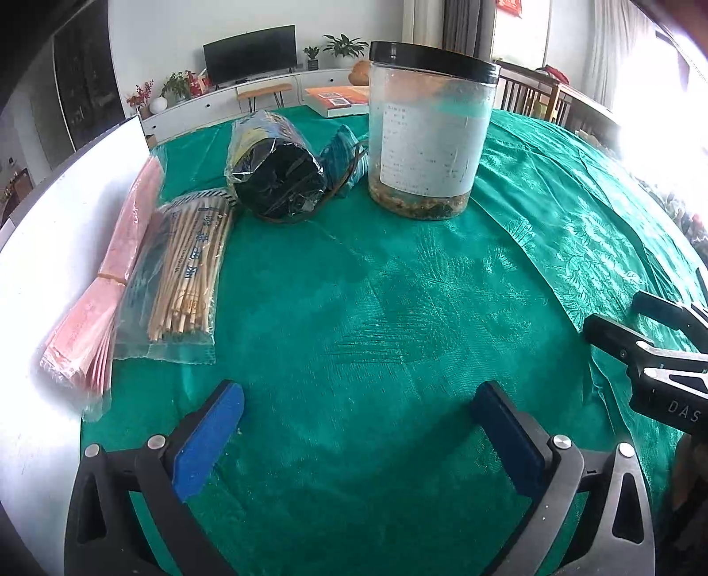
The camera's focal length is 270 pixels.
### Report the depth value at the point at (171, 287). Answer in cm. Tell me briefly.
The distance from the camera to the point at (171, 287) is 12.5 cm.

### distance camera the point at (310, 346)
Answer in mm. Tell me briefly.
From the viewpoint of this photo, the point at (310, 346) is 123 mm away.

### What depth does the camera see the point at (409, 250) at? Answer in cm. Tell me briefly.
The distance between the lens and the point at (409, 250) is 16.1 cm.

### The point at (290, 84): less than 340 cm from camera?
Yes.

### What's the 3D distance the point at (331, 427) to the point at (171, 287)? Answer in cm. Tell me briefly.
The point at (331, 427) and the point at (171, 287) sit about 11.2 cm from each other.

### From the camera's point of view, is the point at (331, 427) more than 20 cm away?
No.

